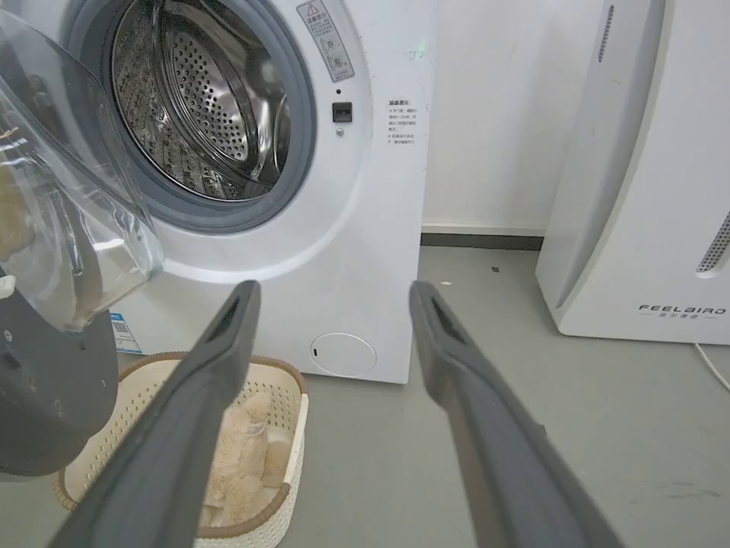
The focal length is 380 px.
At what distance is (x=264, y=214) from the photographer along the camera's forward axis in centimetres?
51.9

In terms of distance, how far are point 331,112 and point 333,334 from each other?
34.5 cm

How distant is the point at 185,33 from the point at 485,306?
87.8 centimetres

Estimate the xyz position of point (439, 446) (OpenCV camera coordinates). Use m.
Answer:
(0.119, 0.277, 0.615)

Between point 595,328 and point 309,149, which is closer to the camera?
point 309,149

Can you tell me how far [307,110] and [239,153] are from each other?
501 mm

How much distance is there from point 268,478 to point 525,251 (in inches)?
34.70

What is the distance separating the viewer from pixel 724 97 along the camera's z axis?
49.9cm

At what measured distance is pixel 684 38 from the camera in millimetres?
471

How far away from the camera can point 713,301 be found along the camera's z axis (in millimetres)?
695

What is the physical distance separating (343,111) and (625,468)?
25.77 inches

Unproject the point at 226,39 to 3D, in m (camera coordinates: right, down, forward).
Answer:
(-0.280, -0.477, 0.721)

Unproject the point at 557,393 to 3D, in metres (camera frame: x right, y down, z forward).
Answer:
(0.342, 0.213, 0.698)

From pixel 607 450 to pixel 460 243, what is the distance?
602mm

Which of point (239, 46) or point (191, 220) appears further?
point (239, 46)

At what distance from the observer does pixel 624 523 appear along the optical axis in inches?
20.63

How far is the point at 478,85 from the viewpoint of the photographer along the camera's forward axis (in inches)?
33.39

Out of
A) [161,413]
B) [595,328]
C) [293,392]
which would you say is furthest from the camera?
[595,328]

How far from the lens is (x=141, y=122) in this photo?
69.7cm

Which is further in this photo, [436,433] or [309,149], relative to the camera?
[436,433]

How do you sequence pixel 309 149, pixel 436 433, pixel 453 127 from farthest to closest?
pixel 453 127 > pixel 436 433 > pixel 309 149

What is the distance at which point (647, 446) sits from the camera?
61.4cm

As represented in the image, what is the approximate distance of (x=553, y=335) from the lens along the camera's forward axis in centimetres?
81.3
